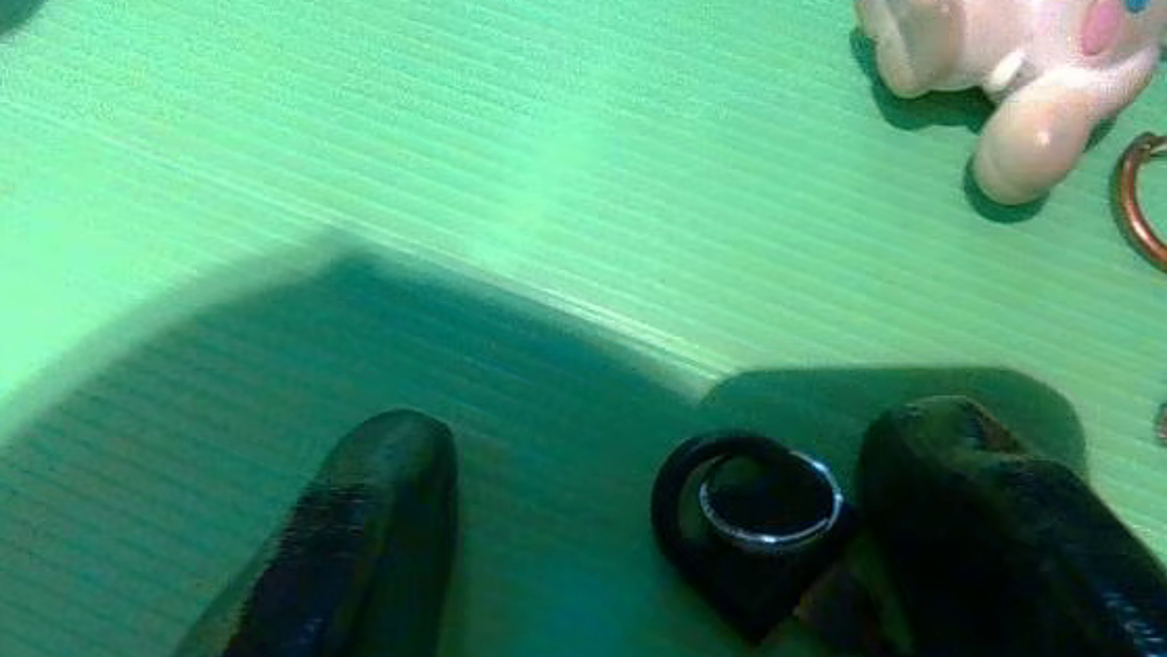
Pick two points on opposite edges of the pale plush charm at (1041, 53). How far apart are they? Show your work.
Actual size: about 3.4 cm
Opposite edges: (875, 53), (1159, 53)
Size in pixels = 1159 - 875 = 284 px
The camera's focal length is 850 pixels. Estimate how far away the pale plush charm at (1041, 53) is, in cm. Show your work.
Distance from the camera = focal length * actual size / size in pixels = 850 * 3.4 / 284 = 10.2 cm
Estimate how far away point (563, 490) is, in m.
0.105
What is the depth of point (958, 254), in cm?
11.2
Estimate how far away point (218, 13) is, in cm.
12.9
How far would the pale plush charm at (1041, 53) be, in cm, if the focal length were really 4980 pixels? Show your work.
Distance from the camera = focal length * actual size / size in pixels = 4980 * 3.4 / 284 = 59.6 cm
